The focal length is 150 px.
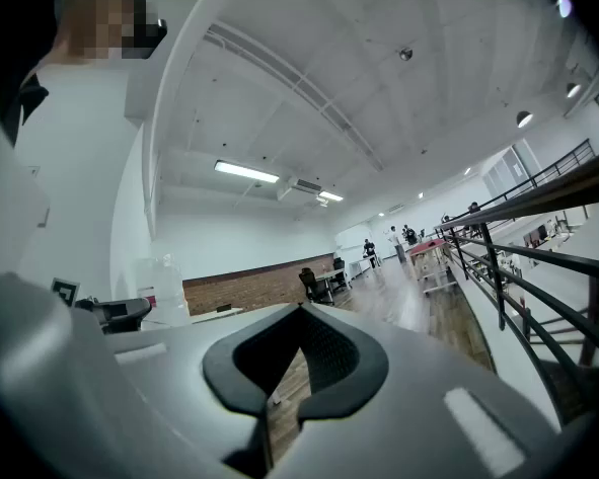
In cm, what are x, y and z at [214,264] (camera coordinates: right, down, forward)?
(-155.8, 47.7, 261.7)

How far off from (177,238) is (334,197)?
3.587 m

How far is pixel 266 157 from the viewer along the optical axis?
100.64 inches

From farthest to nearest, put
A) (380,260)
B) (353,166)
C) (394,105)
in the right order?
(380,260) → (353,166) → (394,105)

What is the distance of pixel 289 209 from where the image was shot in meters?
4.415

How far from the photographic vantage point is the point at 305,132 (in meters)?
2.243

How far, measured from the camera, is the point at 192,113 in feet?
4.433

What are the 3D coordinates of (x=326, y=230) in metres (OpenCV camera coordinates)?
(0.974, -0.323, 5.385)

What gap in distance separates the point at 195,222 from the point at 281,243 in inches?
79.03

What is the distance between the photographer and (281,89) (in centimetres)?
139.6

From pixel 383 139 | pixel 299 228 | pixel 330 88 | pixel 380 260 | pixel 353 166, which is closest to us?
pixel 330 88

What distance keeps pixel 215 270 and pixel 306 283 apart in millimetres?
1874

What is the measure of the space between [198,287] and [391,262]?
226.24 inches

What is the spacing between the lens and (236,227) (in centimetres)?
315.6

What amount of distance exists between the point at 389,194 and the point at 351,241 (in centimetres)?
207.1

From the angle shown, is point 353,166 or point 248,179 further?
point 353,166

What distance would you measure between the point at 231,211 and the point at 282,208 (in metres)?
1.454

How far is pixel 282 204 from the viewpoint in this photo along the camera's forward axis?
3.965m

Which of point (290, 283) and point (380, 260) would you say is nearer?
point (290, 283)

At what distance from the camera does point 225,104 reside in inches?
56.83

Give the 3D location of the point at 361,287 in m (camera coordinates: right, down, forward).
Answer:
(1.687, 1.327, 3.962)

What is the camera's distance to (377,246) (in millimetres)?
5196

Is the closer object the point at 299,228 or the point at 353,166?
the point at 353,166
